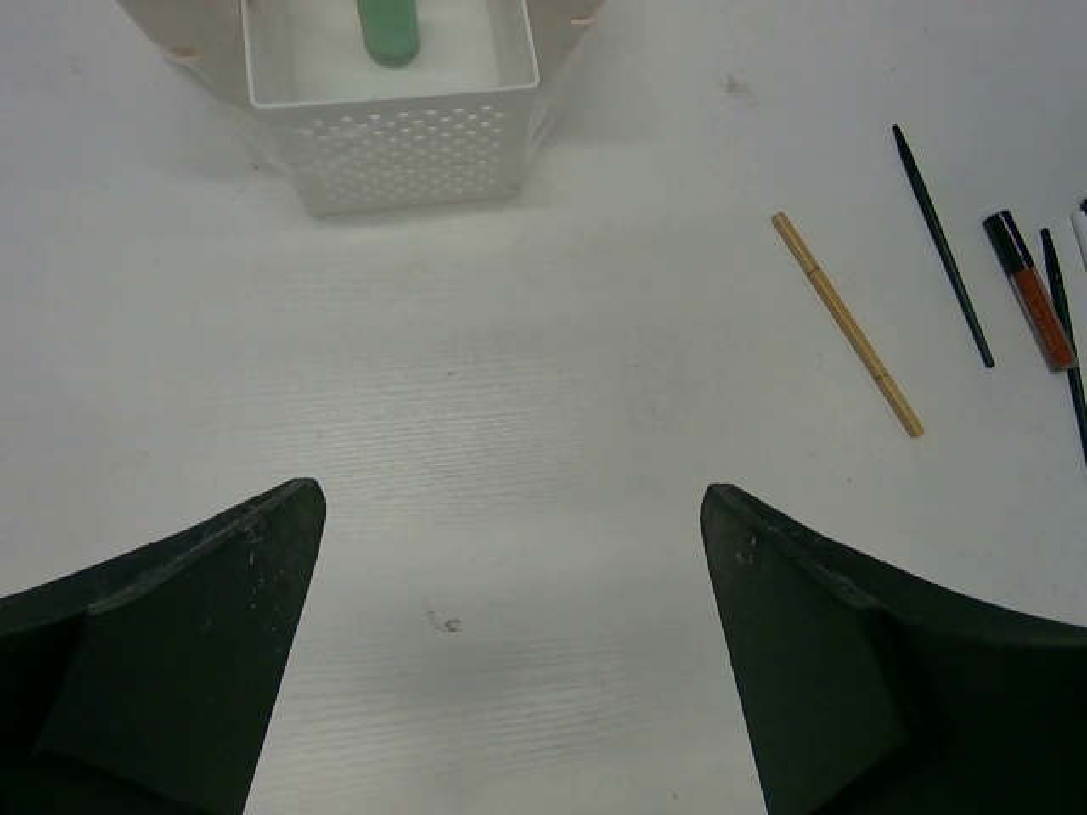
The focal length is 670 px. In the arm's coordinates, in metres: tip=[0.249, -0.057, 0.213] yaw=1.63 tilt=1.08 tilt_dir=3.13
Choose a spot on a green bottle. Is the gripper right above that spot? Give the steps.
Green bottle: pixel (386, 34)
Where the gripper would land: (477, 525)
Error right in the image ≈ -0.055 m
Error up in the image ≈ 0.256 m
Image right, in the arm's axes = (cos(yaw), sin(yaw)) = (cos(1.63), sin(1.63)) = (-0.059, 0.998)
Image up, in the arm's axes = (-sin(yaw), cos(yaw)) = (-0.998, -0.059)
Move = error right × image right + error up × image up = -0.055 × (-0.059, 0.998) + 0.256 × (-0.998, -0.059) = (-0.252, -0.070) m
Target = tip + move = (0.249, -0.057) + (-0.252, -0.070) = (-0.003, -0.127) m
Length of the move = √((-0.252)² + (-0.070)²) = 0.262 m
Lined up (within 0.02 m)? 0.262 ≥ 0.02, so no
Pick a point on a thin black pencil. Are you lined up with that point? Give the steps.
Thin black pencil: pixel (923, 196)
Where the gripper would land: (477, 525)
Error right in the image ≈ 0.266 m
Error up in the image ≈ 0.199 m
Image right, in the arm's axes = (cos(yaw), sin(yaw)) = (cos(1.63), sin(1.63)) = (-0.059, 0.998)
Image up, in the arm's axes = (-sin(yaw), cos(yaw)) = (-0.998, -0.059)
Move = error right × image right + error up × image up = 0.266 × (-0.059, 0.998) + 0.199 × (-0.998, -0.059) = (-0.214, 0.254) m
Target = tip + move = (0.249, -0.057) + (-0.214, 0.254) = (0.035, 0.197) m
Length of the move = √((-0.214)² + 0.254²) = 0.332 m
Lined up (within 0.02 m)? 0.332 ≥ 0.02, so no
